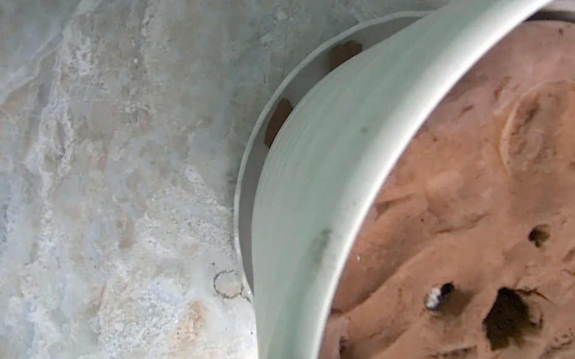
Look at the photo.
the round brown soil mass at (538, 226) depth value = 12.1cm.
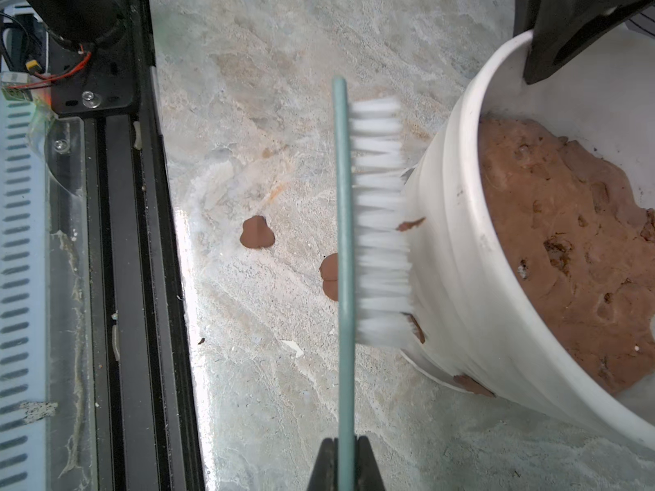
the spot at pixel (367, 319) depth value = 8.2cm.
